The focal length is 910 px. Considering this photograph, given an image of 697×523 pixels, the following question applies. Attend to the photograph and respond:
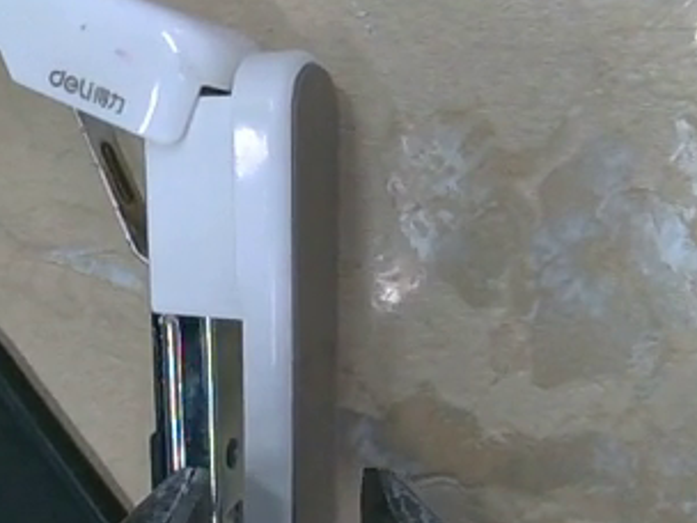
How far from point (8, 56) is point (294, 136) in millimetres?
52

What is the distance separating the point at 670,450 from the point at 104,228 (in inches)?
4.65

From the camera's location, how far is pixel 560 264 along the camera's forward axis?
0.535 feet

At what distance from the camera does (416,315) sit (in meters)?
0.171

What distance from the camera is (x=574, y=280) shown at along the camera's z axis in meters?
0.163

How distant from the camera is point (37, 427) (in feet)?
0.623

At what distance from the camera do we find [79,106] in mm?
152

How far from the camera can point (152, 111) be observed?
15.0 cm

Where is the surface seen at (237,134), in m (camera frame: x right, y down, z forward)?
(-0.018, -0.020, 0.148)

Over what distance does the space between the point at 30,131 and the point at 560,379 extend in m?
0.117

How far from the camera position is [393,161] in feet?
0.554

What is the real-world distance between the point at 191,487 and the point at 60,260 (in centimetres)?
8.0

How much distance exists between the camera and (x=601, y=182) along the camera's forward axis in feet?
0.524

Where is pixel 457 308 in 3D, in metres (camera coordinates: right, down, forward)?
(0.020, 0.009, 0.169)

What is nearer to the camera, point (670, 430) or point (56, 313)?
point (670, 430)

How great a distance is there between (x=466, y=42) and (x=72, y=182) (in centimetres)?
8.4

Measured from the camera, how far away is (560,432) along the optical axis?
0.166m

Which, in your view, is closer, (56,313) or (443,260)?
(443,260)

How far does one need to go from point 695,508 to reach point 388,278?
6.9 cm

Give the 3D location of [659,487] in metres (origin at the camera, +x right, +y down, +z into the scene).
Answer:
(0.056, 0.041, 0.163)
